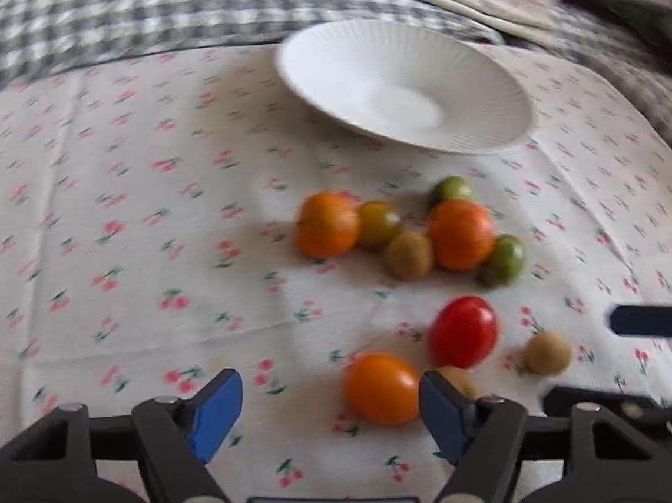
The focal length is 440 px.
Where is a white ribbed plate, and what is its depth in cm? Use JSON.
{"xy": [421, 88], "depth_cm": 37.2}
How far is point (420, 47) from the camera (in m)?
0.378
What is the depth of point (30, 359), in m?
0.187
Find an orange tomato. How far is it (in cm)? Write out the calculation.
Position in the image: (382, 385)
Edge pixels: (380, 423), (382, 353)
Size in the image = √((382 - 380)² + (423 - 353)²) = 70 px
Real size ≈ 3.2 cm
Depth = focal length × real size / size in the image = 440 × 3.2 / 70 = 20.1 cm
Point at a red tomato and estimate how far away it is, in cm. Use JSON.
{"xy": [463, 332], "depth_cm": 20.1}
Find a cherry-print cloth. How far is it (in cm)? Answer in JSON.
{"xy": [88, 237], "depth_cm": 23.9}
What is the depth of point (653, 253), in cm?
29.4
